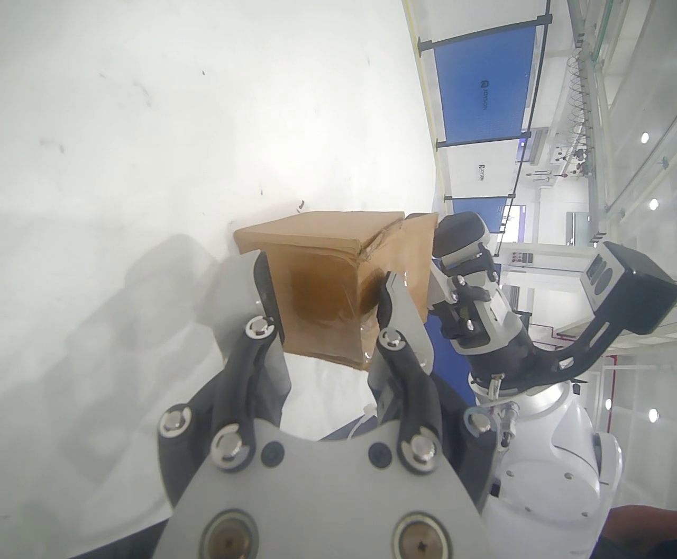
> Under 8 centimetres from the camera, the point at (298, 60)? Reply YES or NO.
NO
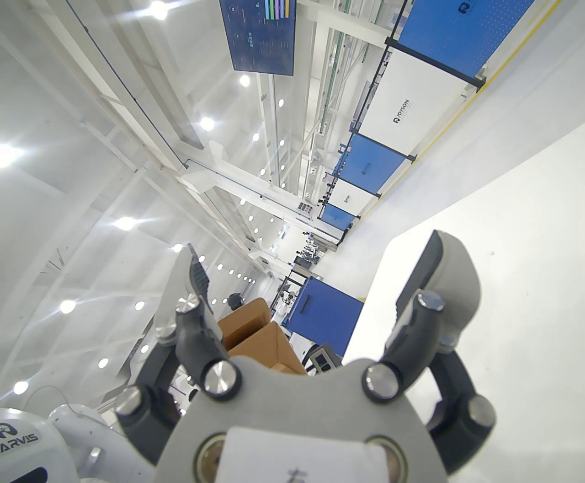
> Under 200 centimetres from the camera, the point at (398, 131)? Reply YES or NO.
NO
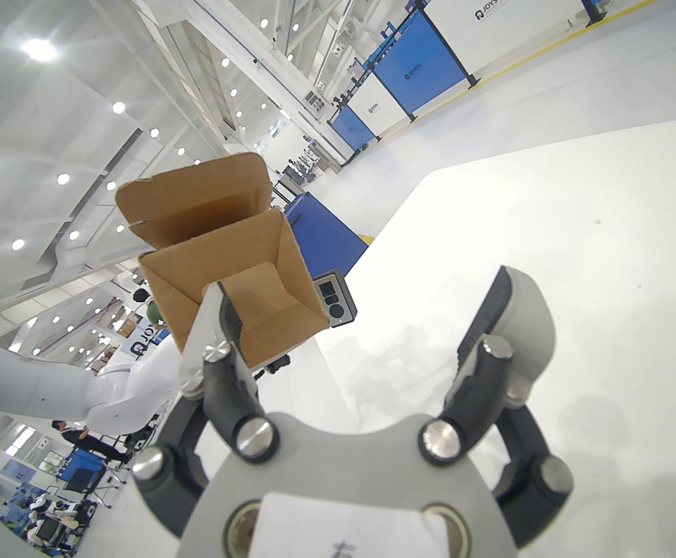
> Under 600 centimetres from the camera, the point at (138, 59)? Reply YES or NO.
YES
